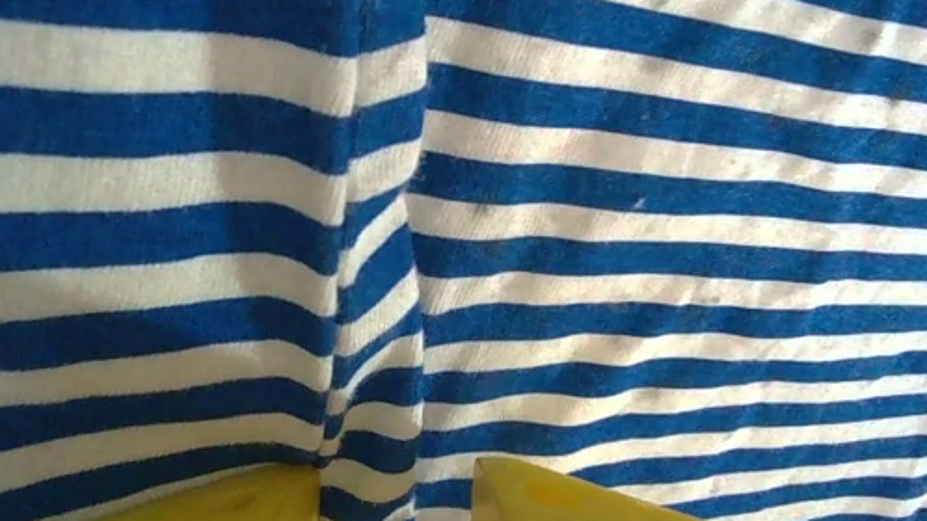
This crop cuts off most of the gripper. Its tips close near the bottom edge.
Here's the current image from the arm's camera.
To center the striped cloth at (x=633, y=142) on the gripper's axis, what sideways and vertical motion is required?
Move the gripper 2.9 cm right and 4.3 cm up.
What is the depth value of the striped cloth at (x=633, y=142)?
The camera is 8.4 cm from the striped cloth at (x=633, y=142).
